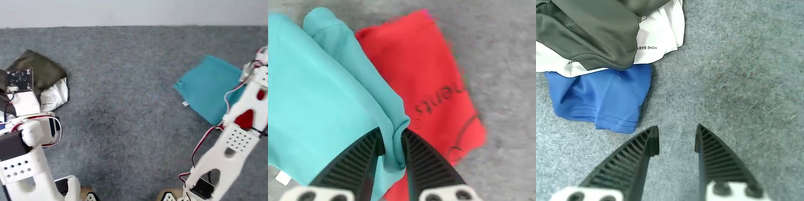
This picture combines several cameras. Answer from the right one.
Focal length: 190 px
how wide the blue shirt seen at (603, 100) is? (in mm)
72 mm.

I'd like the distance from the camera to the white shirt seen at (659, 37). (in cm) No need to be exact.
25 cm.

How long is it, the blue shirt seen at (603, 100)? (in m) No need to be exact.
0.12 m.

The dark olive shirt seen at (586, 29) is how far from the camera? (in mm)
200 mm.

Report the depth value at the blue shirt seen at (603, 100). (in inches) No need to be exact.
9 in.

